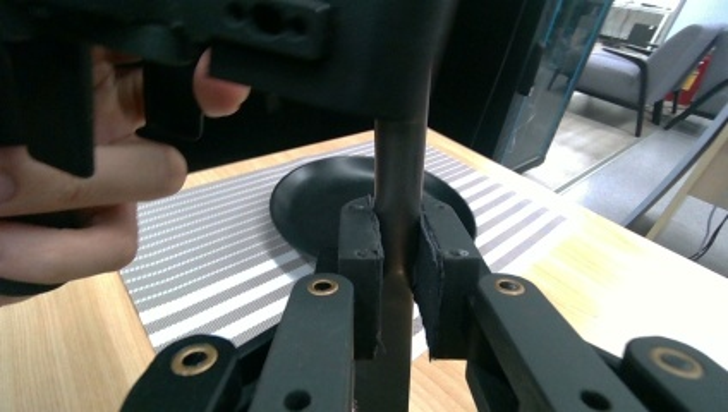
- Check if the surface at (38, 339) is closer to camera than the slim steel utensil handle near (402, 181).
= No.
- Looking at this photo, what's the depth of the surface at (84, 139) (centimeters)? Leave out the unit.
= 8.6
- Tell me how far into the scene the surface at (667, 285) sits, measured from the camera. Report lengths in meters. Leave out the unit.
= 0.377
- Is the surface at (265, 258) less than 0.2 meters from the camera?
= No.
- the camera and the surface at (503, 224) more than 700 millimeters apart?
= No.
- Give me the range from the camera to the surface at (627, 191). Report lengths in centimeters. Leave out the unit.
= 199.3
